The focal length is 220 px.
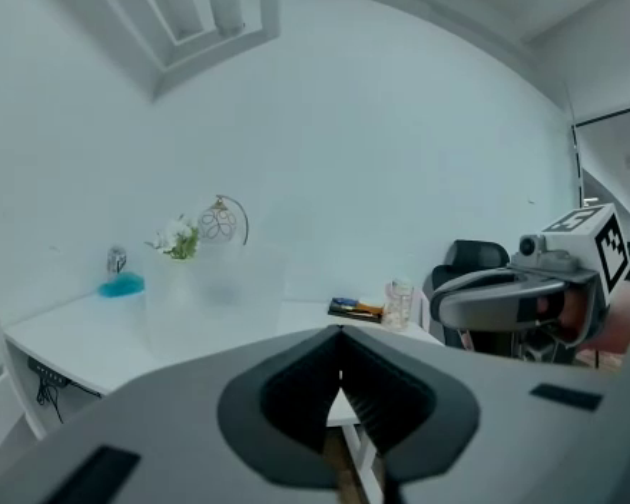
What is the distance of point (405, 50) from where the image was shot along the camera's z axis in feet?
2.645

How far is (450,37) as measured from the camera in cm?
81.1

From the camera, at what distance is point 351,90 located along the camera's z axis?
0.820 metres

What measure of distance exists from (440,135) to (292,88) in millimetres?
775

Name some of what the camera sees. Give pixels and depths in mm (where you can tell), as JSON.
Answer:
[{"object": "flowers", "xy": [179, 238], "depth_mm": 507}, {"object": "basket", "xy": [231, 278]}]

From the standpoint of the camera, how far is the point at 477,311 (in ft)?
0.437

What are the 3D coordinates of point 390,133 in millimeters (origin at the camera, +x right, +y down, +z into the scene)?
(347, -546, 870)

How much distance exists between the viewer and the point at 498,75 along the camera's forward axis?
2.890 feet

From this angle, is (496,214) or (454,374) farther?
(496,214)

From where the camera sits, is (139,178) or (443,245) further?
(443,245)

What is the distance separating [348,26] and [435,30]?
0.618 metres

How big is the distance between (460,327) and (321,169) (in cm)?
83.1

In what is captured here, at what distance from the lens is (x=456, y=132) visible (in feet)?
2.967

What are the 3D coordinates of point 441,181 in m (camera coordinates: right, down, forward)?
(0.634, -0.343, 0.932)

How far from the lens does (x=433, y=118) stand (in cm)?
88.0

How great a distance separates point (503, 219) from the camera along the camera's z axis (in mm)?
1016

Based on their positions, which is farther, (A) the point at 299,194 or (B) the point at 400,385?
(A) the point at 299,194
